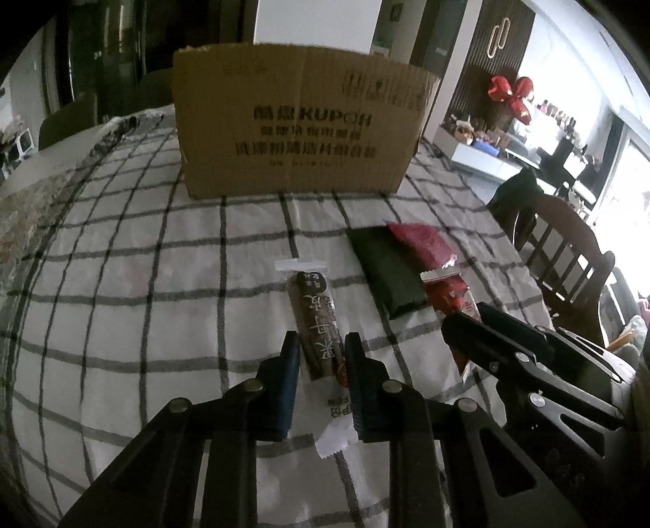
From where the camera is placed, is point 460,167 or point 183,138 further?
point 460,167

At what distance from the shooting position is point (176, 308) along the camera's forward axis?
0.503ft

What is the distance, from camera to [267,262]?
0.189m

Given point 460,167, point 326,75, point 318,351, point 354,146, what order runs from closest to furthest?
point 318,351 < point 326,75 < point 354,146 < point 460,167

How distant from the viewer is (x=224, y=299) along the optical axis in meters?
0.164

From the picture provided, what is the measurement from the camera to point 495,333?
93 millimetres

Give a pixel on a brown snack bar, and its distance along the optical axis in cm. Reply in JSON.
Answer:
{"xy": [315, 313], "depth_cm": 13.0}

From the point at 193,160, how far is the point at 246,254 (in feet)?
0.328

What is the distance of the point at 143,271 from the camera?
16.5cm

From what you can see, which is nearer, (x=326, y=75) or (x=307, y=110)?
(x=326, y=75)

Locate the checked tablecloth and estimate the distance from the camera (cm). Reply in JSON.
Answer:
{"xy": [142, 284], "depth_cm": 15.8}

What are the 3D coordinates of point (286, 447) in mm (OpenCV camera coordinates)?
(-20, 95, 115)

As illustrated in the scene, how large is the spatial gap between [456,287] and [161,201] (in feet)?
0.898

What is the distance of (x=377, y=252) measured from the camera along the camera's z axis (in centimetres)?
20.1

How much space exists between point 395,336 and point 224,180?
0.199 metres

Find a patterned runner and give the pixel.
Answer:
(37, 203)

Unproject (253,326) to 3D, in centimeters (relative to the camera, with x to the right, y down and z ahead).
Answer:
(-4.5, 3.3, 15.7)

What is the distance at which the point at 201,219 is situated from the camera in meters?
0.207

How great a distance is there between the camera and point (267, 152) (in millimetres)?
196

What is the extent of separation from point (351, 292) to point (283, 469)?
13.0 cm
